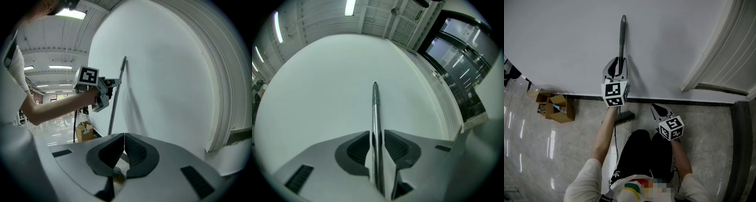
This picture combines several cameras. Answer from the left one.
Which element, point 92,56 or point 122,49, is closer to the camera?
point 122,49

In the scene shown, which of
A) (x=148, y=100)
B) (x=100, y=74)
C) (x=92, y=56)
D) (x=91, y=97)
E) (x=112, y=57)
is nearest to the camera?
(x=91, y=97)

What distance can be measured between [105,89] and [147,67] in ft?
0.705

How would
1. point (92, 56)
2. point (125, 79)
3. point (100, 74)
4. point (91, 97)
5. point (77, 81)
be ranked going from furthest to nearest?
point (92, 56), point (100, 74), point (125, 79), point (91, 97), point (77, 81)

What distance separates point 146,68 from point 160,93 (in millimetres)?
134

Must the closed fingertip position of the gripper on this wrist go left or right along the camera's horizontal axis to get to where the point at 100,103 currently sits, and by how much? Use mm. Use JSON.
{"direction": "left", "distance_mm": 86}

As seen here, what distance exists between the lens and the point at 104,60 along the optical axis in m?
0.532

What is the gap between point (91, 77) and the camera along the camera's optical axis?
0.169m

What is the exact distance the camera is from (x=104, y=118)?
22.69 inches

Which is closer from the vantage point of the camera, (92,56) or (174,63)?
(174,63)

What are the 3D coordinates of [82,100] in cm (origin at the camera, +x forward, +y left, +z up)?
(17.6, 14.6, 0.2)

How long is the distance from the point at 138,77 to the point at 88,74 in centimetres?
22.7

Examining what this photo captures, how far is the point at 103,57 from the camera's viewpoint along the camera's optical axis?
55.2cm

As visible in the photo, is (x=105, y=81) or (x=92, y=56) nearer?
(x=105, y=81)

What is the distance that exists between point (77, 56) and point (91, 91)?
11.115 ft

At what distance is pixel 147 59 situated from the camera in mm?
242

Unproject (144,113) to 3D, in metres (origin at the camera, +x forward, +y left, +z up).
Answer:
(0.283, -0.092, -0.061)

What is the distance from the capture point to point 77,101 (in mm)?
168

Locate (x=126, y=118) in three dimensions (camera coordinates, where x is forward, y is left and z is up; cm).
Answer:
(36.9, -0.4, -10.8)

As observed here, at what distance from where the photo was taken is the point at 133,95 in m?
0.317

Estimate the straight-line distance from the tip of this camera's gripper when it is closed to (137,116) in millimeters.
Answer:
219

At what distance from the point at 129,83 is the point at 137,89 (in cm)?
6.4

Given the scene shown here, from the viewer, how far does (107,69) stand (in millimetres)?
489

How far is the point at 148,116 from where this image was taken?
268mm

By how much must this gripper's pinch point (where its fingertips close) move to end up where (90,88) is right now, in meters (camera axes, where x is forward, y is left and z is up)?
(0.089, 0.124, 0.099)

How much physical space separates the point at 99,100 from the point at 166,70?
0.937ft

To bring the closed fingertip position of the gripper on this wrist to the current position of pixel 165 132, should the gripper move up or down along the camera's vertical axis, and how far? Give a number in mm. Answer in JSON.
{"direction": "down", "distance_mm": 83}
